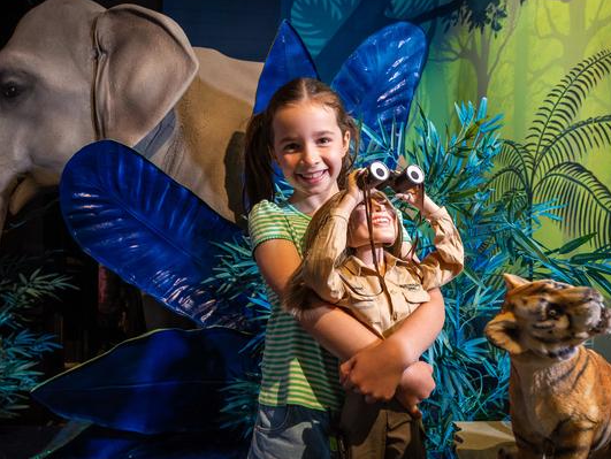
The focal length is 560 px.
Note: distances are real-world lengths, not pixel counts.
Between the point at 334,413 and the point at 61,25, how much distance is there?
5.53 feet

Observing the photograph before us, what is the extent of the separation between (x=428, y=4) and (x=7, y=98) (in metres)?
1.56

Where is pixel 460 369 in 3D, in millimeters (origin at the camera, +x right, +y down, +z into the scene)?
(389, 352, 1424)

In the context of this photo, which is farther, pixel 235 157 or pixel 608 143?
pixel 235 157

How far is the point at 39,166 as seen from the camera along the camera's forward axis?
1.88m

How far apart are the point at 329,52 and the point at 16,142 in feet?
3.86

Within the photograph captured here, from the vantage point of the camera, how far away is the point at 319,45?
84.7 inches

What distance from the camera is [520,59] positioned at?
2.00 meters

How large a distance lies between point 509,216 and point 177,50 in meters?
1.16

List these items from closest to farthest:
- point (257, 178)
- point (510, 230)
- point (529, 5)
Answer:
point (257, 178), point (510, 230), point (529, 5)

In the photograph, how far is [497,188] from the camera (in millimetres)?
2115

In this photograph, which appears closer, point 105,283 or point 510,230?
point 510,230

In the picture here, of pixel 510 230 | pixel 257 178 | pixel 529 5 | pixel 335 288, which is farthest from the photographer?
pixel 529 5

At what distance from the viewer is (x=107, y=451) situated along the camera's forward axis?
5.74ft

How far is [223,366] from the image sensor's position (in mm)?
1643

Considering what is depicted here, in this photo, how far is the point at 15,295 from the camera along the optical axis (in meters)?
2.14

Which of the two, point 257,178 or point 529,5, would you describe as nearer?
point 257,178

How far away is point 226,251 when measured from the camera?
169cm

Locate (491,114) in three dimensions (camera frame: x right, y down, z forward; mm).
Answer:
(706, -436, 2166)

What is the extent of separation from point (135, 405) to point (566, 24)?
1.73 metres

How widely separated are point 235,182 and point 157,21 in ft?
1.94

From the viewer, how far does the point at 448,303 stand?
4.69 feet

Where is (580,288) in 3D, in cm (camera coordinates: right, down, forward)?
(37, 8, 77)
